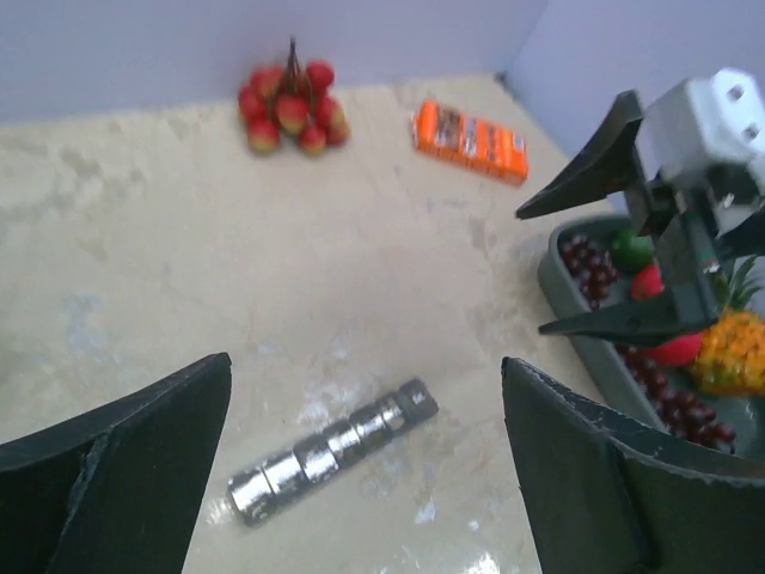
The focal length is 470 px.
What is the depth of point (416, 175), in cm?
65.7
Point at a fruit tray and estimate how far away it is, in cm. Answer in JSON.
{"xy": [660, 397], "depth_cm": 50.6}
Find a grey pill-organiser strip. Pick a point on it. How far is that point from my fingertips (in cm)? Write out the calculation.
Where the fingertips would meet: pixel (364, 367), depth ≈ 14.8 cm
Grey pill-organiser strip: pixel (261, 490), depth ≈ 38.4 cm
Forward = object depth − fingertip depth = 38.4 − 14.8 = 23.6 cm
Right of the fingertips ≈ -9.9 cm
Down from the fingertips ≈ 14.1 cm
Total distance = √(forward² + right² + down²) = √(23.6² + (-9.9)² + 14.1²) = 29.2 cm
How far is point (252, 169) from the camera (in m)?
0.570
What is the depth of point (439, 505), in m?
0.425
